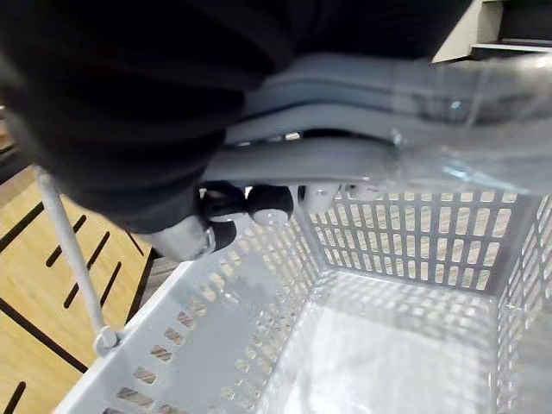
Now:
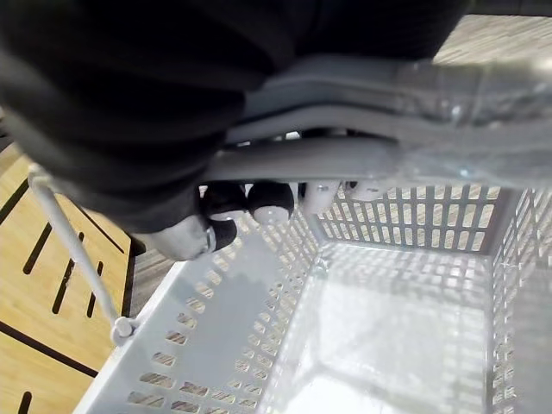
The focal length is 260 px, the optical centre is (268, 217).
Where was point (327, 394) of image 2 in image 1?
out of view
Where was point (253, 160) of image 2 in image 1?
moved
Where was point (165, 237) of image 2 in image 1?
on the gripper
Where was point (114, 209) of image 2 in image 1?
on the gripper
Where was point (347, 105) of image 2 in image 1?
on the gripper
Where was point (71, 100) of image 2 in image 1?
on the gripper
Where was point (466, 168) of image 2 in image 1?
on the gripper
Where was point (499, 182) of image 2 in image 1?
on the gripper
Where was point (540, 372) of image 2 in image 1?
out of view
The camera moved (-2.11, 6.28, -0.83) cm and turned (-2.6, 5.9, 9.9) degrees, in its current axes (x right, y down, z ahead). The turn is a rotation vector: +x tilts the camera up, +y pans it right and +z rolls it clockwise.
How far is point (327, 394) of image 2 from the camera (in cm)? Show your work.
In image 1: out of view, so can't triangulate
Estimated depth ~ 27.9 cm
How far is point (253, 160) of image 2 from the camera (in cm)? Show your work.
In image 1: it moved, so can't triangulate
Estimated depth ~ 7.7 cm
